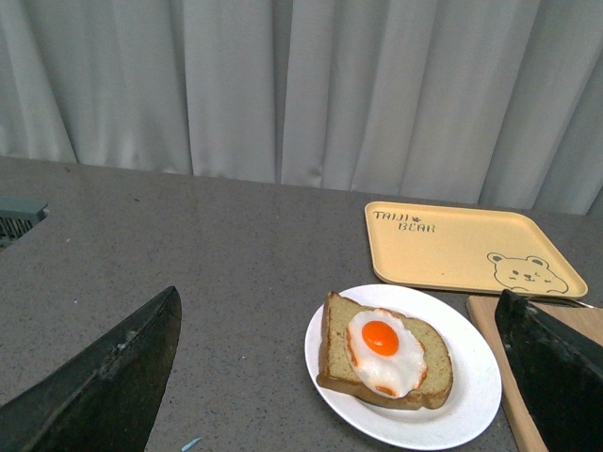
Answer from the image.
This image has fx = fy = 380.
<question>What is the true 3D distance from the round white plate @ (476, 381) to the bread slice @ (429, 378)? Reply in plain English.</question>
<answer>Measured in 3D, the distance from the round white plate @ (476, 381) to the bread slice @ (429, 378) is 60 millimeters.</answer>
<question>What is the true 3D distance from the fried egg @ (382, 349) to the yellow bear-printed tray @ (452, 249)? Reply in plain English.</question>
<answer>Measured in 3D, the distance from the fried egg @ (382, 349) to the yellow bear-printed tray @ (452, 249) is 320 millimeters.</answer>
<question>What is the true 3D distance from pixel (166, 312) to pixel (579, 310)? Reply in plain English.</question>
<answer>Measured in 3D, the distance from pixel (166, 312) to pixel (579, 310) is 580 millimeters.</answer>
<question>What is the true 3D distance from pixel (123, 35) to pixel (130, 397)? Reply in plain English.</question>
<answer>Measured in 3D, the distance from pixel (123, 35) to pixel (130, 397) is 712 millimeters.</answer>
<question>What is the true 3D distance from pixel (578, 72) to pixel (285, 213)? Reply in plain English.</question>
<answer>Measured in 3D, the distance from pixel (578, 72) to pixel (285, 213) is 535 millimeters.</answer>
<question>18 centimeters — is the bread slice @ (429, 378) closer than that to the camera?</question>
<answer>no</answer>
